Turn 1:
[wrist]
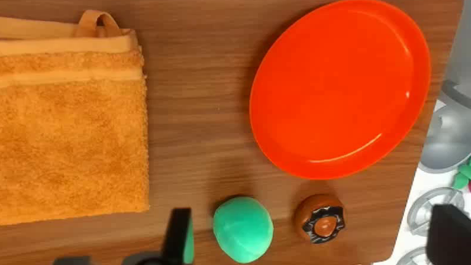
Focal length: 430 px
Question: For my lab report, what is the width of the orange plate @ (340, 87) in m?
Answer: ~0.188 m

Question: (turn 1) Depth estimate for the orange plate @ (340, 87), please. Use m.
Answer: ~0.439 m

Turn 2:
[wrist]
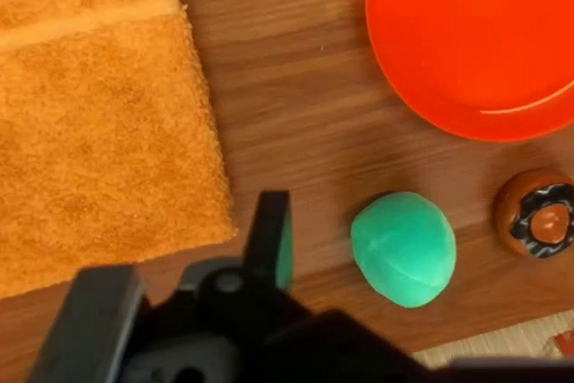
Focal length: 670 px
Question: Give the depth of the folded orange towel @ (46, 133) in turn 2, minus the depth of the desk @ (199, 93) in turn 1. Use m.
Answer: -0.055 m

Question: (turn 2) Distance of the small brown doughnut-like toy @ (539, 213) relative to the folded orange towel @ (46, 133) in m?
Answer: ~0.303 m

